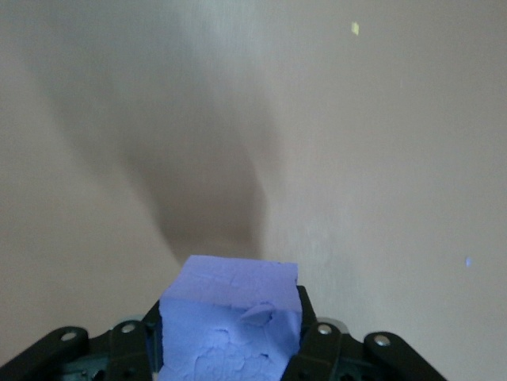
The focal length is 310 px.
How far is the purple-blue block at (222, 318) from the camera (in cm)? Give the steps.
Physical span ~ 5.6 cm
Edges: (161, 317), (301, 320)
Apparent span = sqrt((301 - 161)**2 + (320 - 317)**2) = 140 px
Depth = focal length * physical span / apparent span = 310 * 5.6 / 140 = 12.4 cm
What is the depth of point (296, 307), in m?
0.123
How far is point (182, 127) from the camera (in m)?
0.214
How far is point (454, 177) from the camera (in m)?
0.228
